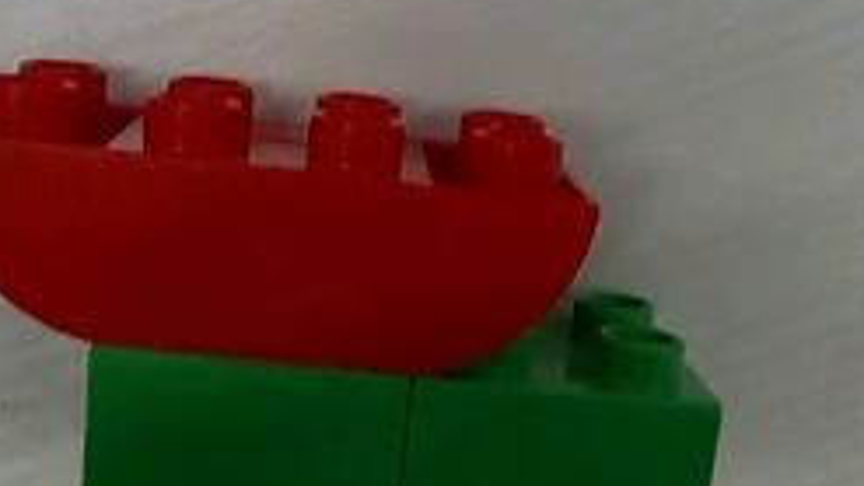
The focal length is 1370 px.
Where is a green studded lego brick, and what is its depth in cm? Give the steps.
Pixel: (561, 456)
Endpoints: (412, 414), (715, 443)
Size in pixels = sqrt((715 - 412)**2 + (443 - 414)**2) = 304 px
Actual size ~ 3.0 cm
Depth = focal length * actual size / size in pixels = 1370 * 3.0 / 304 = 13.5 cm
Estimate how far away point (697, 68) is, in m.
0.16
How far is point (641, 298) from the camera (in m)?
0.16
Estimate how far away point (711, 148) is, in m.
0.16
